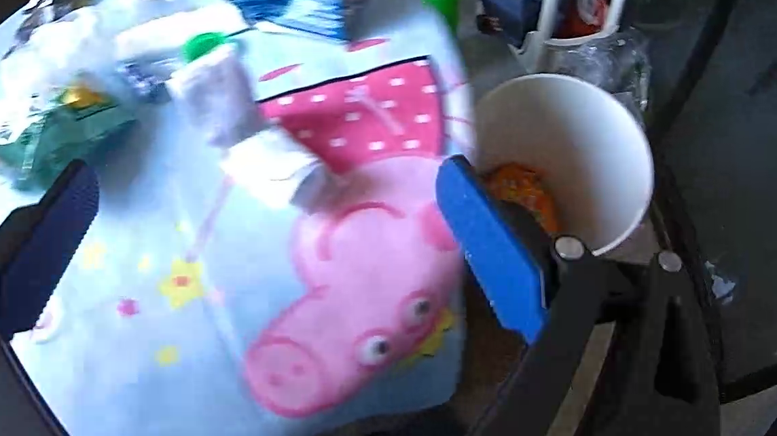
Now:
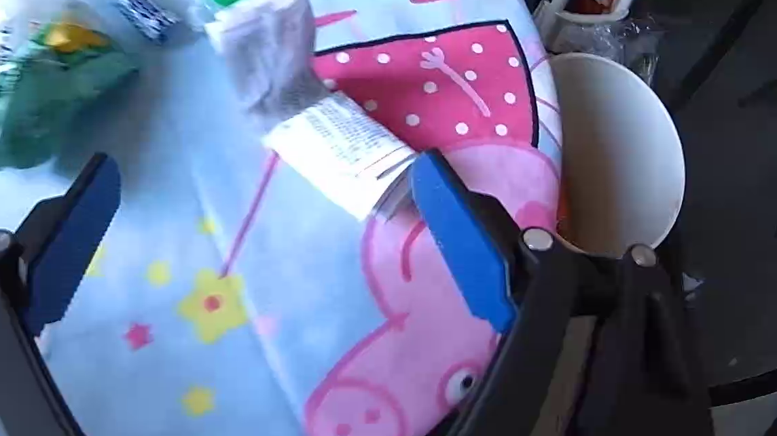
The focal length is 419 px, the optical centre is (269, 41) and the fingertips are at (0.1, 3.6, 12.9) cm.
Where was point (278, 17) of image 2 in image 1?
[211, 71]
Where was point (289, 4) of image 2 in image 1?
[219, 61]
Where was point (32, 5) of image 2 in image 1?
[52, 75]
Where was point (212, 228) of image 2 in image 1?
[183, 229]
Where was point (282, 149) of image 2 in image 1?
[230, 170]
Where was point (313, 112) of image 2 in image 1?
[252, 141]
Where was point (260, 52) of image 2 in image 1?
[206, 98]
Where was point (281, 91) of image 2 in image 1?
[230, 127]
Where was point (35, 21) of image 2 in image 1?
[55, 87]
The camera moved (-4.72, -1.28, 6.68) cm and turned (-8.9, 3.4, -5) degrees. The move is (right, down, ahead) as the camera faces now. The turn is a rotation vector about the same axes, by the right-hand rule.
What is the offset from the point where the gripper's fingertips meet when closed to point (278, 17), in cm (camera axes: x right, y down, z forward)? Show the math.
In image 1: (211, 71)
Lens distortion: small
Corrected for the turn = (211, 71) rotated by (8.9, -3.4, 5) degrees = (186, -1)
Shift in x = 186 - 278 = -92 px
Pixels from centre = 186 - 269 = -83 px
Depth = (focal length × move right - pixels from centre × move ahead) / shift = (419 × (-4.72) - (-83) × 6.68) / (-92) = (-1977.68 - (-554.44)) / (-92) = -1423.24 / (-92) = 15.5 cm
Right of the camera = (x - centre x) × depth / focal length = (278 - 269) × 15.5 / 419 = 0.3 cm
Down from the camera = (y - centre y) × depth / focal length = (17 - 41) × 15.5 / 419 = -0.9 cm
Offset = (right, down, depth) - fingertips = (0.3, -0.9, 15.5) - (0.1, 3.6, 12.9) = (0.2, -4.5, 2.6) cm
Between the fingers? no
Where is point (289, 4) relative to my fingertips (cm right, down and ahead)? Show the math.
In image 1: (219, 61)
Lens distortion: small
Corrected for the turn = (219, 61) rotated by (8.9, -3.4, 5) degrees = (194, -10)
Shift in x = 194 - 289 = -95 px
Pixels from centre = 194 - 269 = -75 px
Depth = (focal length × move right - pixels from centre × move ahead) / shift = (419 × (-4.72) - (-75) × 6.68) / (-95) = (-1977.68 - (-501)) / (-95) = -1476.68 / (-95) = 15.5 cm
Right of the camera = (x - centre x) × depth / focal length = (289 - 269) × 15.5 / 419 = 0.7 cm
Down from the camera = (y - centre y) × depth / focal length = (4 - 41) × 15.5 / 419 = -1.4 cm
Offset = (right, down, depth) - fingertips = (0.7, -1.4, 15.5) - (0.1, 3.6, 12.9) = (0.6, -5.0, 2.6) cm
Between the fingers? no
